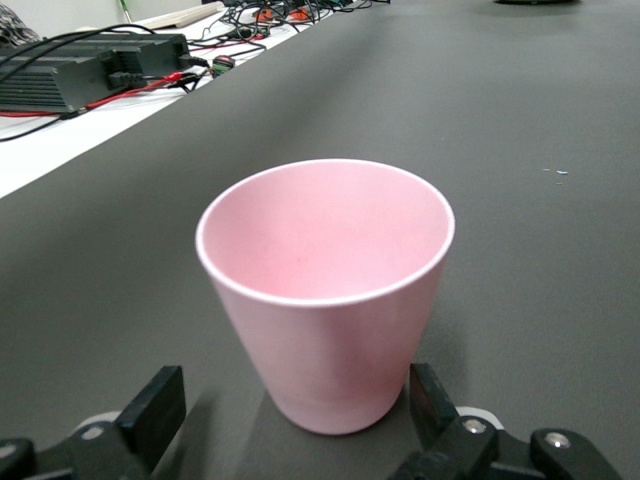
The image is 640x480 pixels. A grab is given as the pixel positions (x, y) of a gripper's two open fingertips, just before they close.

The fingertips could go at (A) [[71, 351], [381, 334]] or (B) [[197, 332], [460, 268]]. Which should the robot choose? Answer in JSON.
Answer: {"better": "B", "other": "finger_hits_object"}

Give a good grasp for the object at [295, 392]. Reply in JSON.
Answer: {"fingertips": [[195, 294], [470, 277]]}

